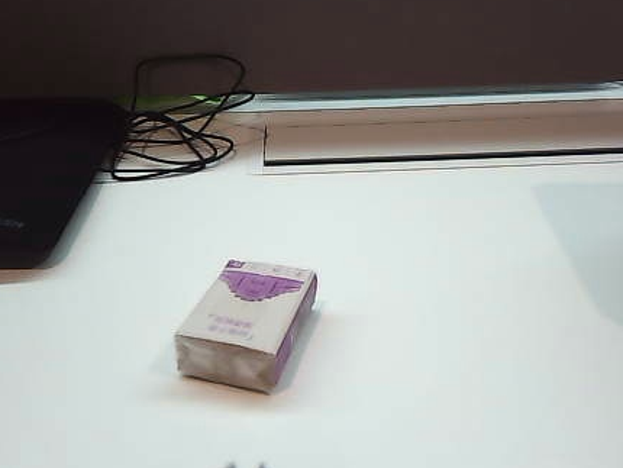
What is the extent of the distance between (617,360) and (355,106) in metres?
0.415

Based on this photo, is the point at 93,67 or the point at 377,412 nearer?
the point at 377,412

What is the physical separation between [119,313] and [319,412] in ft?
0.477

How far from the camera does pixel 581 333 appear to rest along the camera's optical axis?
1.208ft

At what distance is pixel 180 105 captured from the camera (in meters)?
0.688

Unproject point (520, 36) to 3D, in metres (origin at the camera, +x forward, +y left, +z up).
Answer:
(0.656, -0.208, 0.196)

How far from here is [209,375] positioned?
34.0 centimetres

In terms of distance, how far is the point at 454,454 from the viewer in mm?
296

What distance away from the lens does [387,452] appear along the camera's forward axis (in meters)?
0.297

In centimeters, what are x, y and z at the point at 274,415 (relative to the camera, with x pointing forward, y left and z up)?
(31.9, 1.8, -8.8)

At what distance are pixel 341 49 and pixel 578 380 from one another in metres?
0.427

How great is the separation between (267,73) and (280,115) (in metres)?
0.045

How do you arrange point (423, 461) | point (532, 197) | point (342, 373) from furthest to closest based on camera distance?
point (532, 197) > point (342, 373) > point (423, 461)

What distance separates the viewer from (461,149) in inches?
23.66

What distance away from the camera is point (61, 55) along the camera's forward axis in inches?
25.95

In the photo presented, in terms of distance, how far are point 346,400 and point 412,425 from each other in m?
0.035

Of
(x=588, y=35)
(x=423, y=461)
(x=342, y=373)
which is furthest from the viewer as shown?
(x=588, y=35)

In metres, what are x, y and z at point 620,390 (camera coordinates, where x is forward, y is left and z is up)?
(0.329, -0.154, -0.078)

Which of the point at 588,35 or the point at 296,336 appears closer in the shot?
the point at 296,336

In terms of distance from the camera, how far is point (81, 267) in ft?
1.441

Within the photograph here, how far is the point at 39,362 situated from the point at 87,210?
0.591 ft

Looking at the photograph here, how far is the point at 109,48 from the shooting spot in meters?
0.656
